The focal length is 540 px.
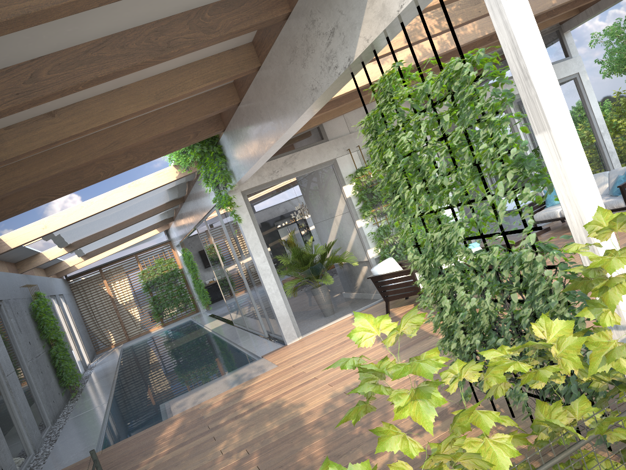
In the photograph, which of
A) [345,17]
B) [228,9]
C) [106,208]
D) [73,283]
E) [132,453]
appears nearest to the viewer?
[345,17]

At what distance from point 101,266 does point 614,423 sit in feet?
69.4

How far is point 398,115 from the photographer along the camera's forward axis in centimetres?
360

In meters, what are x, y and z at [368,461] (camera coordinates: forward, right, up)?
(1.45, 0.15, -0.61)

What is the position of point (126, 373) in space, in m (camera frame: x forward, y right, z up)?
(13.38, -4.61, -3.42)

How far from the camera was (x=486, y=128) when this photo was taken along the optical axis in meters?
2.90

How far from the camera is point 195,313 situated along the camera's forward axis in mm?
21759

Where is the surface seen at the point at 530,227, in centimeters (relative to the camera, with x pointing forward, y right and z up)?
(276, 110, 4)

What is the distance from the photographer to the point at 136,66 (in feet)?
13.1

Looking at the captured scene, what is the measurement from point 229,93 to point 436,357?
5.41m

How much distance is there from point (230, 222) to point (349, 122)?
287cm

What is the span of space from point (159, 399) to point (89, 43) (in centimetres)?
668

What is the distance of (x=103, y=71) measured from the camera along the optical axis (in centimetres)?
388

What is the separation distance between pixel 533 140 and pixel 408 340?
6.37m

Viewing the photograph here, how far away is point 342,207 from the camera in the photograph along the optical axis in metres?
9.57

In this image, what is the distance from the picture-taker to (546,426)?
70.5 inches

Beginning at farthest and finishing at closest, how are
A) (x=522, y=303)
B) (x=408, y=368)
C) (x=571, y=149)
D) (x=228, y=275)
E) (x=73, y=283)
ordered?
(x=73, y=283) → (x=228, y=275) → (x=522, y=303) → (x=571, y=149) → (x=408, y=368)

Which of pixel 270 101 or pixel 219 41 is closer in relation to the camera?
pixel 219 41

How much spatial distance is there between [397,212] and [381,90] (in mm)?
902

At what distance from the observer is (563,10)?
9676 mm

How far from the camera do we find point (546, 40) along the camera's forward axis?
11.3 metres

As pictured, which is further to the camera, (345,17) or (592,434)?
(345,17)

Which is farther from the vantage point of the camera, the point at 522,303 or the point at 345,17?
the point at 345,17
